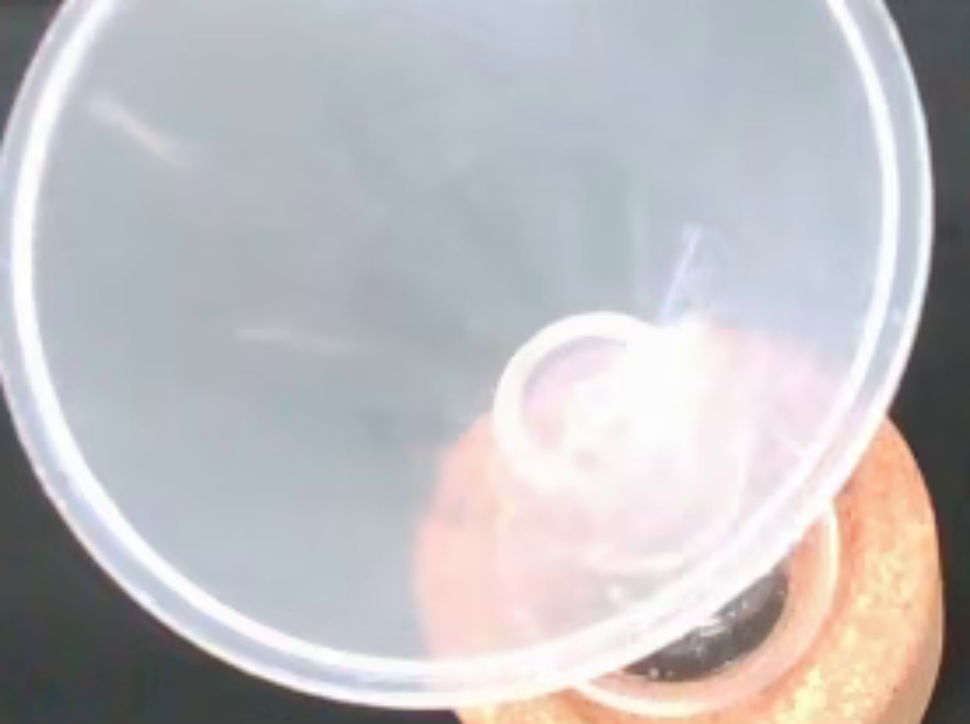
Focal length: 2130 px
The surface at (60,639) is 0 centimeters above the table.
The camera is 32 centimeters above the table.
